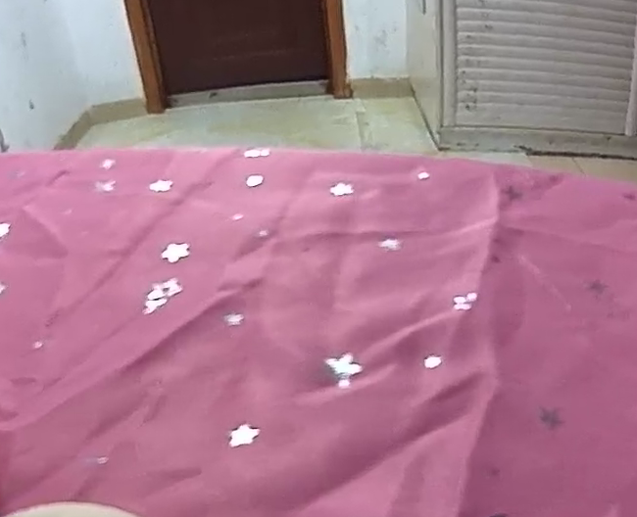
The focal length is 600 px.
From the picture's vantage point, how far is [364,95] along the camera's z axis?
2.590m

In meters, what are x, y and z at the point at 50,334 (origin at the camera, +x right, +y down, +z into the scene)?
(-0.105, 0.028, 0.219)

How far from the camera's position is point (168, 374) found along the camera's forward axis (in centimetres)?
19.7

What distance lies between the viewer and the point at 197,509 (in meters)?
0.153

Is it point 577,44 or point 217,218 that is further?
point 577,44

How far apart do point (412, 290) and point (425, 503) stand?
0.313 feet

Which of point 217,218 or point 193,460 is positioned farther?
point 217,218

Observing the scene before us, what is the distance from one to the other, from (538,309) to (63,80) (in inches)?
100.81

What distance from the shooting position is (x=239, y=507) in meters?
0.154

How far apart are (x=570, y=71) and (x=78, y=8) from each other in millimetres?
1969

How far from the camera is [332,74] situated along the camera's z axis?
2564 millimetres

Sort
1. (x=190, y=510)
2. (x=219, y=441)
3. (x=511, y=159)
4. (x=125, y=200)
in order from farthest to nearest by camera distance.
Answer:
(x=511, y=159) → (x=125, y=200) → (x=219, y=441) → (x=190, y=510)

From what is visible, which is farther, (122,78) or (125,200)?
(122,78)

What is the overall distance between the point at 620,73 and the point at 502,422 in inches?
83.98

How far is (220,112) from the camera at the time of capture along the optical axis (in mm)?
2541

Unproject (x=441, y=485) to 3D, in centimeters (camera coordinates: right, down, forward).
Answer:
(3.5, 6.1, 15.6)

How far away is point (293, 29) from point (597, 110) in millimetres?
1276

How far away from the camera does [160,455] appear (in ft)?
0.555

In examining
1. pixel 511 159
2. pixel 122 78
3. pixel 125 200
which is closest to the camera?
pixel 125 200

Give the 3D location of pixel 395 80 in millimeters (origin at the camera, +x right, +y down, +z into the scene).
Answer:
(347, -785, 2567)

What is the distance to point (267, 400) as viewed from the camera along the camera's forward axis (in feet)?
0.614

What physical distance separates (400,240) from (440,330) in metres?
0.060

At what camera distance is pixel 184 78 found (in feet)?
8.508
